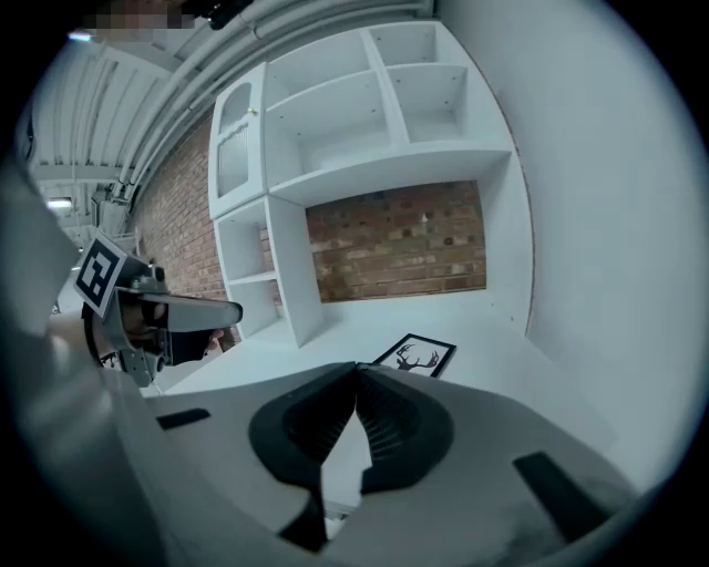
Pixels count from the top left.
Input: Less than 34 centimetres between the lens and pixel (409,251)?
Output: no
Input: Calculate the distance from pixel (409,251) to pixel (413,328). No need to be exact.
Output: approximately 32 centimetres
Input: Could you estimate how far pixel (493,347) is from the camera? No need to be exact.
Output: approximately 36 centimetres
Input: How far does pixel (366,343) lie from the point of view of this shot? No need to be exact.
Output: approximately 51 centimetres
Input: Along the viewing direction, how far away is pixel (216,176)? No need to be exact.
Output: approximately 46 centimetres
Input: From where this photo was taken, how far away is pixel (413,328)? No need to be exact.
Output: approximately 55 centimetres
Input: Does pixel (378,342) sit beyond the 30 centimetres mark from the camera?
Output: yes
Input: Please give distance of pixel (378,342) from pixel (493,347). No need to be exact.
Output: approximately 34 centimetres
